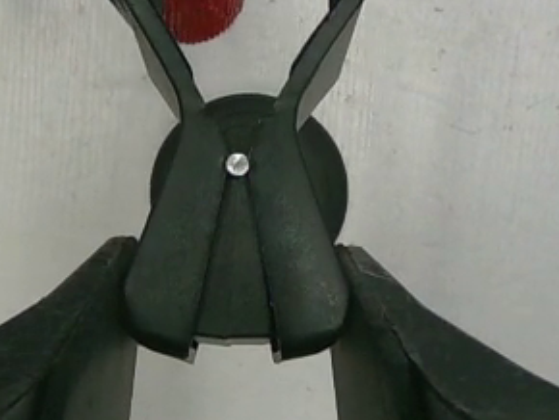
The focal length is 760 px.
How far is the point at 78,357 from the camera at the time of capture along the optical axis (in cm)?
9.1

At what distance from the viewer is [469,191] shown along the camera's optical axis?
17.13 inches

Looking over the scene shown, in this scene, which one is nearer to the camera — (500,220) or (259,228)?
(259,228)

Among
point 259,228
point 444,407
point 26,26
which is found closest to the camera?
point 444,407

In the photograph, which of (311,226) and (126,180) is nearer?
(311,226)

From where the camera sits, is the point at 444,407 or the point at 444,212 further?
the point at 444,212

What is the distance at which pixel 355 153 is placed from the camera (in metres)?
0.431

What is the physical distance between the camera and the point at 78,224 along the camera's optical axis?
427 mm

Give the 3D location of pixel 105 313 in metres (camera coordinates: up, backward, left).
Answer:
(-0.015, -0.112, 0.026)

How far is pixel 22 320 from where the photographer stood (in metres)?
0.100

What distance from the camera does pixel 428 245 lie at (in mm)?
436

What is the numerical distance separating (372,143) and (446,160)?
4.3 centimetres

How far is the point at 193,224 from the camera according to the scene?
12.8cm

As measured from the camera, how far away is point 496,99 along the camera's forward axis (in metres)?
0.432

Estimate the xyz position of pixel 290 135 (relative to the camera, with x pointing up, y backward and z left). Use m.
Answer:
(0.014, -0.138, -0.002)

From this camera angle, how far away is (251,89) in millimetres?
425

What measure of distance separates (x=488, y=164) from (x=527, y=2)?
0.310 feet

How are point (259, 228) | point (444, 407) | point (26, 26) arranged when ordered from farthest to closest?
point (26, 26) → point (259, 228) → point (444, 407)

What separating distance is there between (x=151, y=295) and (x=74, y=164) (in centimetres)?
31.9

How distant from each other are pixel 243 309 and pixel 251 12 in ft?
1.068

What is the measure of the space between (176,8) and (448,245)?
25.7 centimetres

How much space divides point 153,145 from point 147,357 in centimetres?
12.0

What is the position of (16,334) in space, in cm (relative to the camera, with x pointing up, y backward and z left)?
(-1.6, -9.5, 3.3)
